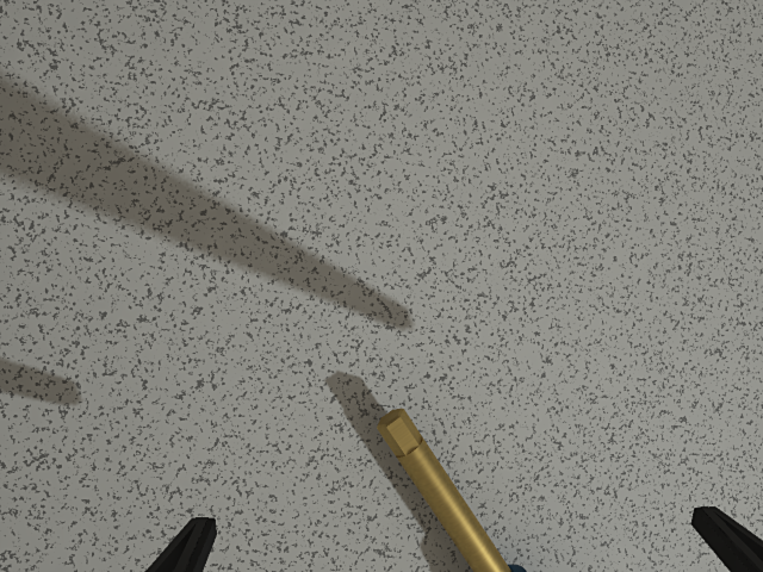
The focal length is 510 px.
How far laterally do the gripper fingers have to travel to be aligned with the surface at <621, 498> in mm? Answer in JSON. Use signs: + is right.
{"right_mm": 61}
Does the surface at <47, 424> lie closer than 140 millimetres to the tips of the claw? Answer in JSON.
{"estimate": true}
Work out how much the end effector should move sideways and vertically to point at the surface at <591, 323>. Use mm. Answer in JSON. Positive means right and down.
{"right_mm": 51, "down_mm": -25}
how far forward must the claw go to be level with the screwdriver
Use mm. Answer in JSON.
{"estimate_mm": 23}
Find the distance between the surface at <591, 323> and the camera. Use mm. Answer in JSON.
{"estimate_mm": 161}
How far does the surface at <621, 498> lie from the point of view of this shot in mm? Answer in JSON.
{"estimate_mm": 163}
